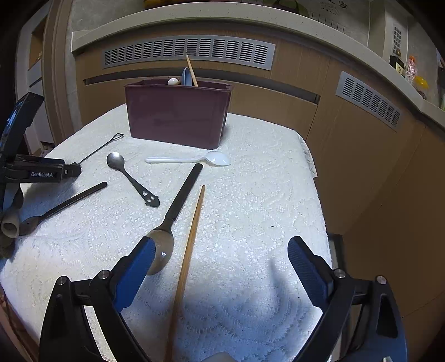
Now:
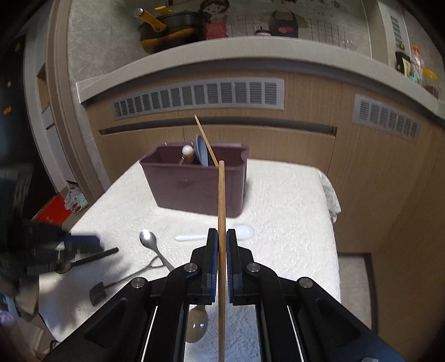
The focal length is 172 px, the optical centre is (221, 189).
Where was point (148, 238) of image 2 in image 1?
[115, 157]
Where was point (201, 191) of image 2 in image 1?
[181, 114]
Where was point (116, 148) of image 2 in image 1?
[98, 98]
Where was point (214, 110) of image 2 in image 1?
[203, 63]
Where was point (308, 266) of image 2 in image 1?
[290, 199]
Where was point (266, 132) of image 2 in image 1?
[250, 89]
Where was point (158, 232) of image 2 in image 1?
[128, 156]
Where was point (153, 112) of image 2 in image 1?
[143, 60]
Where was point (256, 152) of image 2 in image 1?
[238, 108]
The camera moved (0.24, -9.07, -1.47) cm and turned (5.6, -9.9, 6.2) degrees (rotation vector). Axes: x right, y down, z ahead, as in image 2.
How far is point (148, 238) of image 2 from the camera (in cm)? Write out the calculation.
Match in image 1: (115, 157)
Lens distortion: too large to triangulate
Depth by eye: about 26.5 cm
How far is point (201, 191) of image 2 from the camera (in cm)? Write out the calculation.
Match in image 1: (181, 114)
Lens distortion: too large to triangulate
Depth by eye: about 27.9 cm
